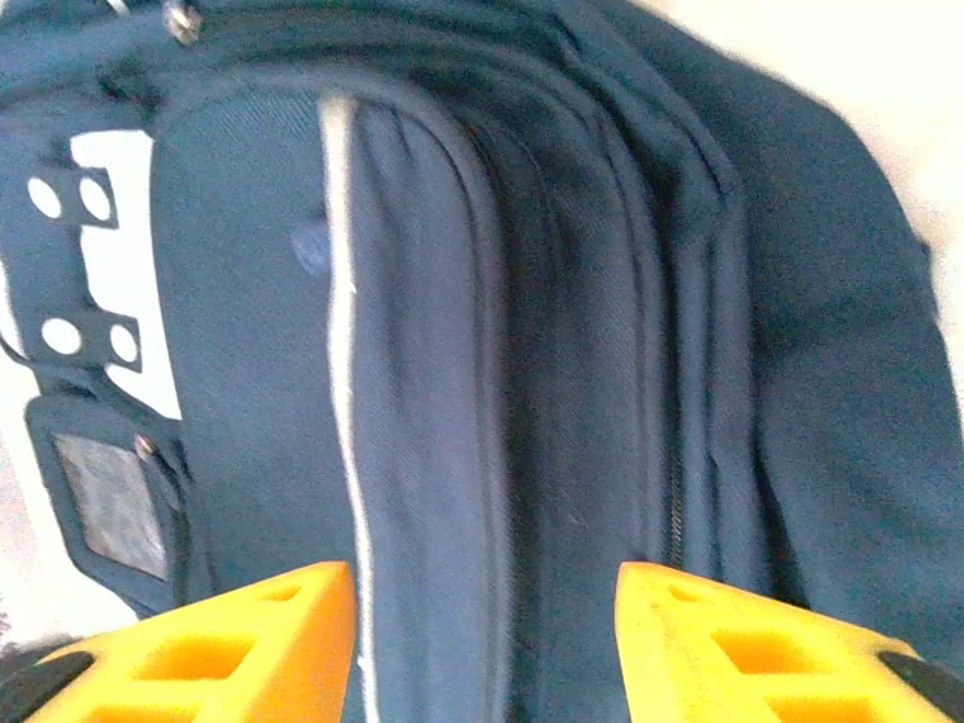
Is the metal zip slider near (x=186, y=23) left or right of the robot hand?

Left

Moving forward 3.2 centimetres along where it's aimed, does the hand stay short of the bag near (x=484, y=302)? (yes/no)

Yes

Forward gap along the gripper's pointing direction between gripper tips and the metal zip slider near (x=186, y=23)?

15.1 centimetres

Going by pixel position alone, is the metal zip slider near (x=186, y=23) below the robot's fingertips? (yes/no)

No

